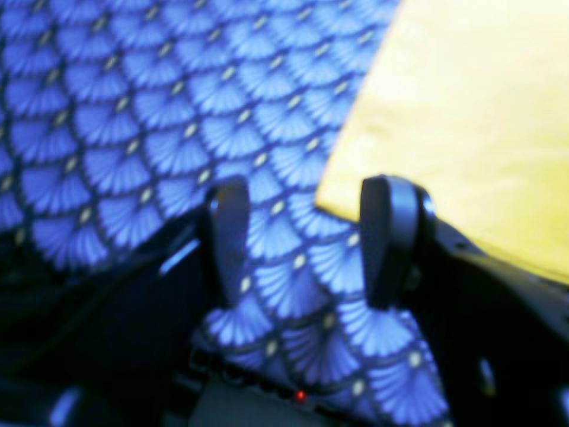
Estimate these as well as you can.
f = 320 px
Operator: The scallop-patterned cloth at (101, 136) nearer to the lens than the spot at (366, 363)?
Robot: Nope
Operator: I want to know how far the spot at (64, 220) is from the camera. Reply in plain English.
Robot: Estimated at 0.155 m.
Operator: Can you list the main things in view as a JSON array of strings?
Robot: ["blue patterned cloth", "yellow cloth", "black gripper fingers", "small red light"]
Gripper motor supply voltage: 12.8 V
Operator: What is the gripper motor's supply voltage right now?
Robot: 12.8 V
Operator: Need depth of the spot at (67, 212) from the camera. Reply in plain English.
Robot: Depth: 0.157 m.
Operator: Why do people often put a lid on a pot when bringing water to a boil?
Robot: A lid traps heat and steam, so the water boils sooner.
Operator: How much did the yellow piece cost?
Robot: I can't tell its price from a photo.
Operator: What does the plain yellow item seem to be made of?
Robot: Fabric, by the look of it
